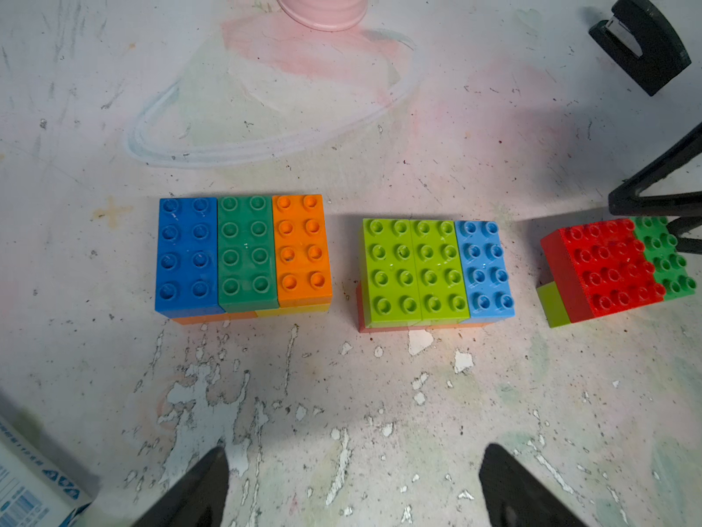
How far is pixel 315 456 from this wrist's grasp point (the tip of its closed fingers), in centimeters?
10.5

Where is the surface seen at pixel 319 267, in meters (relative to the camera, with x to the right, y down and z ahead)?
(-0.019, 0.003, 0.178)

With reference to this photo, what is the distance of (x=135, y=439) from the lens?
0.168 m

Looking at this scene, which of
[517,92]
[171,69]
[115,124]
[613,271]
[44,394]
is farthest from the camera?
[517,92]

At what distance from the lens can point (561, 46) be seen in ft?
1.128

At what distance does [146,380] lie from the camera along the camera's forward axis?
17.9 centimetres

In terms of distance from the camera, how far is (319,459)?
0.580 feet

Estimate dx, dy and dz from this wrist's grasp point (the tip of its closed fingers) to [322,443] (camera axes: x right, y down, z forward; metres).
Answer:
(-0.019, 0.050, 0.088)

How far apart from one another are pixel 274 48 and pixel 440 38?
0.556 feet

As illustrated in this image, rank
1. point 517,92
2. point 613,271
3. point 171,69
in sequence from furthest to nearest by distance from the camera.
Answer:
point 517,92, point 171,69, point 613,271

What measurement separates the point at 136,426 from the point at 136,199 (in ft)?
0.467

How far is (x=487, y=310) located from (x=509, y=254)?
0.084m

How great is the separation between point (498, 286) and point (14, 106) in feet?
1.200

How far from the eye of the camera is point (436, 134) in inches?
10.84

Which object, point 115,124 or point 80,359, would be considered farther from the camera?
point 115,124

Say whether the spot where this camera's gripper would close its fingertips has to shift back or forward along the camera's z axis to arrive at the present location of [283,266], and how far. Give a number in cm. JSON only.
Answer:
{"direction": "forward", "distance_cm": 8.3}

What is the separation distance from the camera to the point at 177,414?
0.575 feet

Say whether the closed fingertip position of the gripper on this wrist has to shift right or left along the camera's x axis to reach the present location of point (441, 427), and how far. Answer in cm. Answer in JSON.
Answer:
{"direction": "right", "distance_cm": 6.0}

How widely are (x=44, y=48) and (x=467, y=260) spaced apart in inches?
14.10

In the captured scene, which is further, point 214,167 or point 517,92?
point 517,92

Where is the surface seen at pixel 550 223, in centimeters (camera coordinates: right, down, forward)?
(17.7, -3.2, 26.2)

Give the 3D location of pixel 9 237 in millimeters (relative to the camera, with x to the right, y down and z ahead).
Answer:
(-222, -16, 197)

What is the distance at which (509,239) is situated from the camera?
0.250 m

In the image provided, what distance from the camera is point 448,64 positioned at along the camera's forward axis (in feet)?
1.007

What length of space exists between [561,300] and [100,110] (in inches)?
14.73

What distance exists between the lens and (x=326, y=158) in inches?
9.84

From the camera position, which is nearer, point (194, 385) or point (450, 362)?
point (194, 385)
